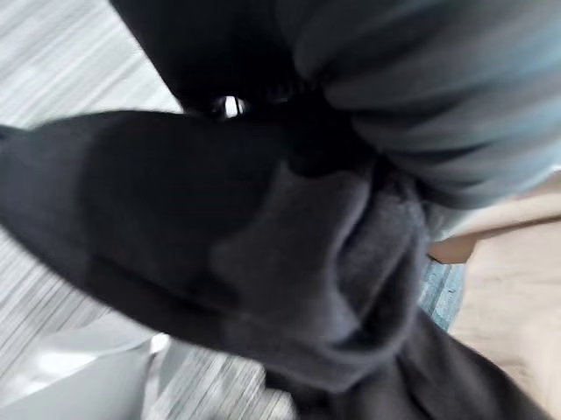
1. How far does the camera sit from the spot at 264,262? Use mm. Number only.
68
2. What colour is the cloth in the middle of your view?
Dark grey, almost black.
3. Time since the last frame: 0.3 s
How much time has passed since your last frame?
It has been 0.3 s since my last frame.
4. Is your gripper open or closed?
I can't tell for sure from this view.
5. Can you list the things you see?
I see dark cloth, a ribbed grey-blue object, something beige, a bit of blue, and a pale grey streaky surface with a whitish object on it.
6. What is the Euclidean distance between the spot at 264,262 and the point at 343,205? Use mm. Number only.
25
